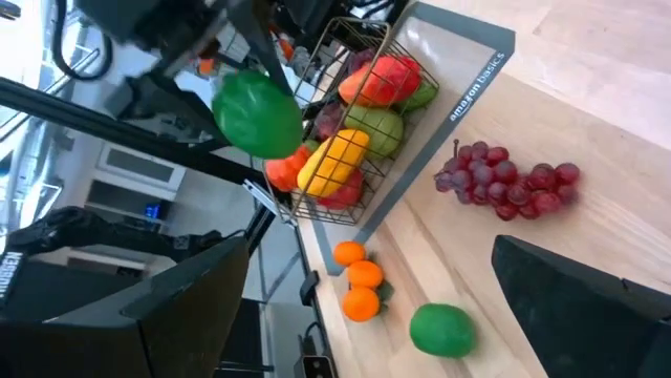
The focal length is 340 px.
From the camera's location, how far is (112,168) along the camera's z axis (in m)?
5.04

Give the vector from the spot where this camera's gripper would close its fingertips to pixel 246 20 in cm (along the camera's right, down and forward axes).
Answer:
(-7.9, -14.9, 14.9)

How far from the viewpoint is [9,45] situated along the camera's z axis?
3386 mm

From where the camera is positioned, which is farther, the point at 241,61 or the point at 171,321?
the point at 241,61

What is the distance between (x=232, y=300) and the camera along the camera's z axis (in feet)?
0.30

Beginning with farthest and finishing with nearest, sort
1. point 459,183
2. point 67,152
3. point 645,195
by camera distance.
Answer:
point 67,152 → point 459,183 → point 645,195

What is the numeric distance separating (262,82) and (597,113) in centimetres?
28.2

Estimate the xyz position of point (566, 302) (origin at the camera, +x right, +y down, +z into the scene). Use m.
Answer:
(0.052, 0.025, 0.076)

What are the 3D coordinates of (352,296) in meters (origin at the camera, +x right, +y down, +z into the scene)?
(0.019, 0.126, 0.405)

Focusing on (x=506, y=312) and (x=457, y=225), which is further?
(x=457, y=225)

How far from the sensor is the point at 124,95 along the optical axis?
27.3 cm

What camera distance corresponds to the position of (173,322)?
0.07 metres

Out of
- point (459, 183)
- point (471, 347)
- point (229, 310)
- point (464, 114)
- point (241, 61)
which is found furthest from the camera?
point (241, 61)

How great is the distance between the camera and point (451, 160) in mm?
353

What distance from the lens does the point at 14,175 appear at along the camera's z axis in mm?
4231

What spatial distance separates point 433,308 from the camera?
0.32 meters

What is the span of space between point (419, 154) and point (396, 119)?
0.06 metres

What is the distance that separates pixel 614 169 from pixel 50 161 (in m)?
5.99

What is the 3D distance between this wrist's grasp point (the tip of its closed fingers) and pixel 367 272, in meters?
0.33

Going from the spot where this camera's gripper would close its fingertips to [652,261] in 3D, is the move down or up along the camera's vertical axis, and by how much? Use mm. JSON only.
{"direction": "down", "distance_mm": 29}

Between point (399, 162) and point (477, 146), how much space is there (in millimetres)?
143

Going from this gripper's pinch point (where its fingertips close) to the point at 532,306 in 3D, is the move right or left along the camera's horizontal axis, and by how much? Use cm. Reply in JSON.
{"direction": "right", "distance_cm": 4.0}

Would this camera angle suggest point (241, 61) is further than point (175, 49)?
Yes

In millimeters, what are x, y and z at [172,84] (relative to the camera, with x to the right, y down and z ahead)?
(-141, -91, 288)

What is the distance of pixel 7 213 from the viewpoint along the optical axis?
4.25 meters

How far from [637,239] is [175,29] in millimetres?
376

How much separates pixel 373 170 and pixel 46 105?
1.807 feet
